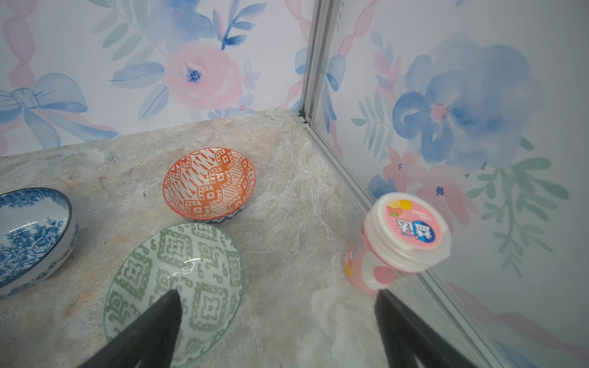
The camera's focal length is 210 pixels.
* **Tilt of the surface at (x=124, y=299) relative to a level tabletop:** 70 deg
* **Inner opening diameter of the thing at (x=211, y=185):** 10.8 cm
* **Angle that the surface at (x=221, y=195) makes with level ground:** 8 deg
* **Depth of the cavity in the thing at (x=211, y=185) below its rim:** 4.5 cm
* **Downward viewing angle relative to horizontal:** 48 deg
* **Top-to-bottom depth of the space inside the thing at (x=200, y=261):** 4.4 cm
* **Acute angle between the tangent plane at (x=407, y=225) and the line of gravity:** 88 deg
